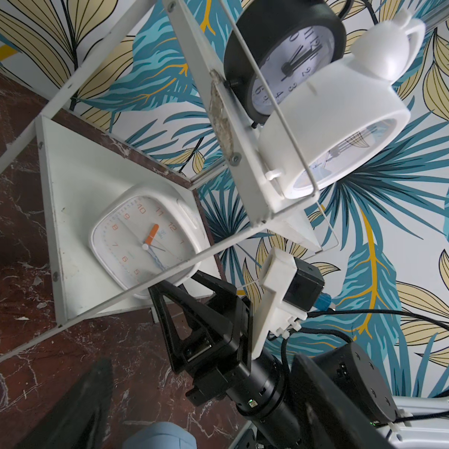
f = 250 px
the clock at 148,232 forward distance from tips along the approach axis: 5.5 in
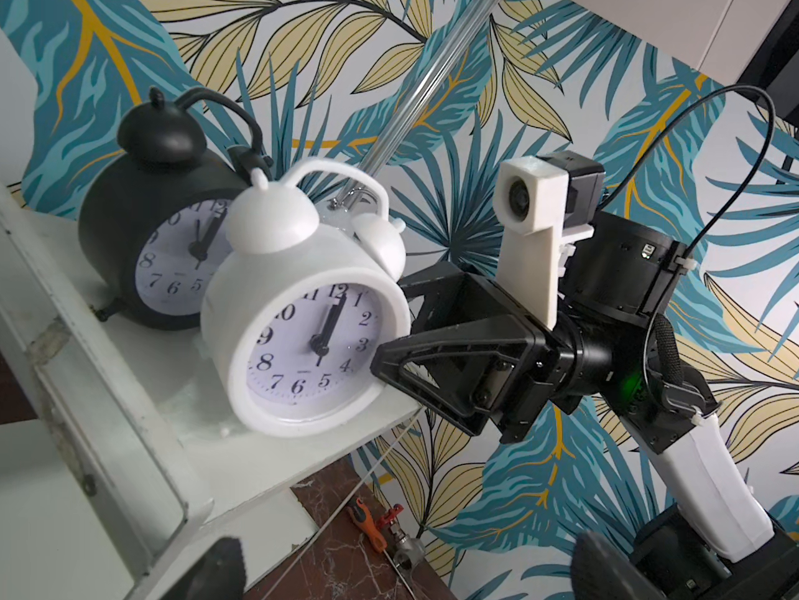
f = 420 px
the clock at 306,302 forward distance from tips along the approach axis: 3.7 in
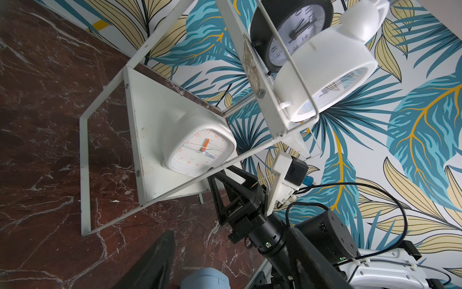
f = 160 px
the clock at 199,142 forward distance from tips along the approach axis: 5.3 in
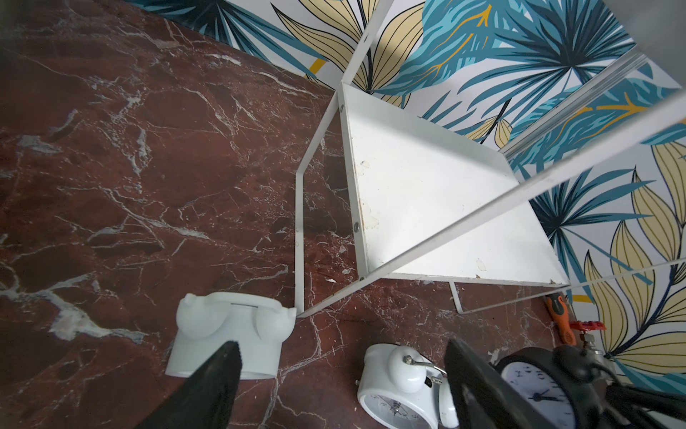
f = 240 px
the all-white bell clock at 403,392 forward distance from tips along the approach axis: 2.5 in
